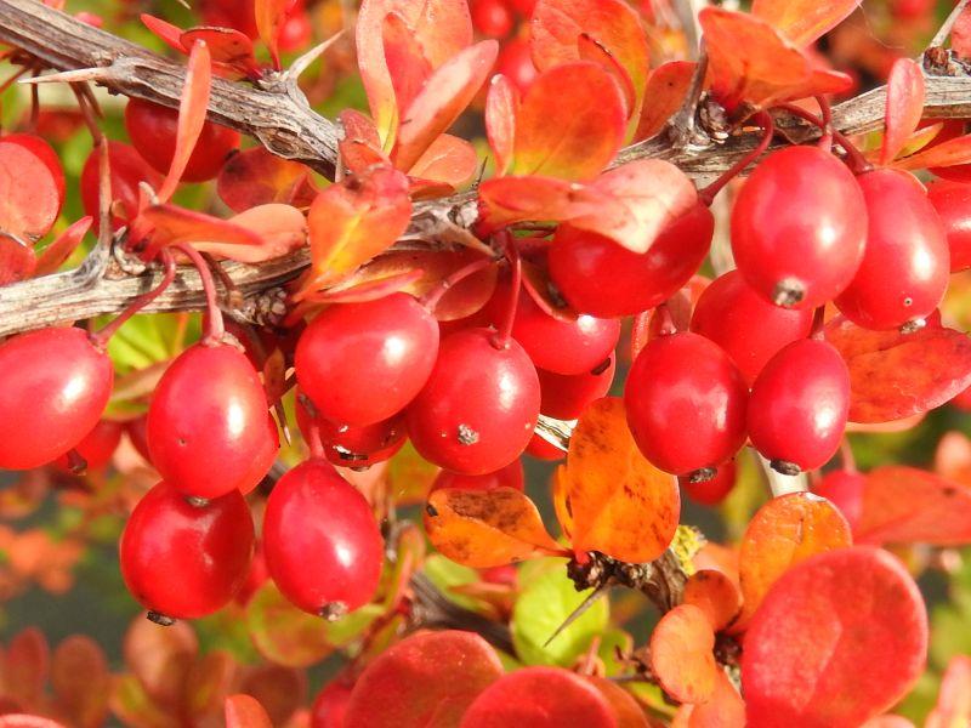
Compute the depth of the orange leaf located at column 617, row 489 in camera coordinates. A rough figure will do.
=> I'd say 10 centimetres.
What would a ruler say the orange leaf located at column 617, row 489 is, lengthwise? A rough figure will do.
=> I'd say 1 centimetre.
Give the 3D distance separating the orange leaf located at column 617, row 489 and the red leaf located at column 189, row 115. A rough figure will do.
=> About 4 centimetres, straight-line.
